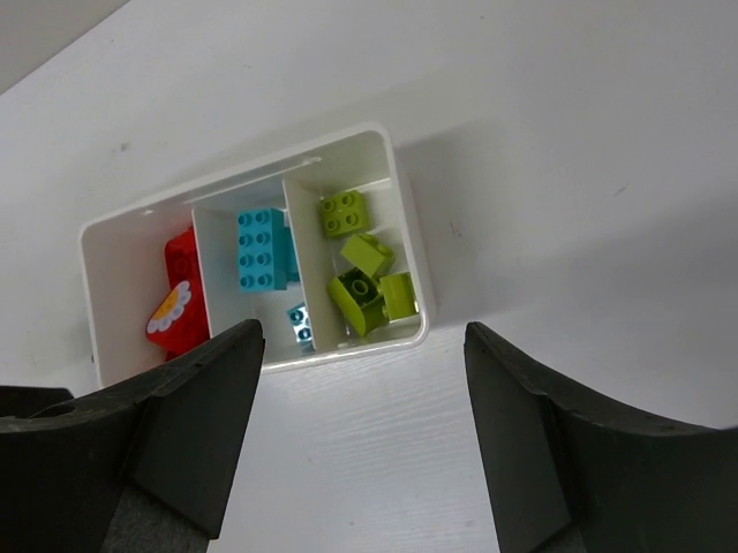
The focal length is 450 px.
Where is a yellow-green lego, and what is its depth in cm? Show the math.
Position in the image: (370, 256)
Edges: (348, 239), (388, 269)
Size in the image = √((388 − 348)² + (269 − 239)²) = 50 px
Actual size ≈ 3.8 cm
Depth = focal length × actual size / size in the image = 450 × 3.8 / 50 = 34.2 cm
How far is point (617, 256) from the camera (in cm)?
31.8
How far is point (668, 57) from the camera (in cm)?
31.0
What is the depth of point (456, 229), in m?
0.35
